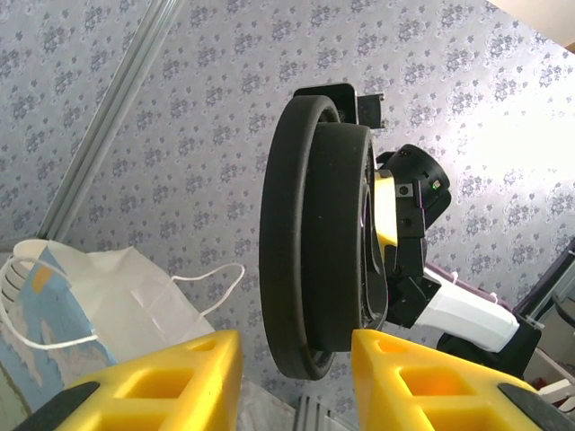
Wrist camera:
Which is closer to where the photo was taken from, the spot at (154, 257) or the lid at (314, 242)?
the lid at (314, 242)
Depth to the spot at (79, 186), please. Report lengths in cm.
approximately 83.7 cm
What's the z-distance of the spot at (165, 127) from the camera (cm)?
approximately 81.2 cm
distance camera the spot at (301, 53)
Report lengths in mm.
approximately 762 mm
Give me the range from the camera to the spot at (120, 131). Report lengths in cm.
approximately 82.5 cm
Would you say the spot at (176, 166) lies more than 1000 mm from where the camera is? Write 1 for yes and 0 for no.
0
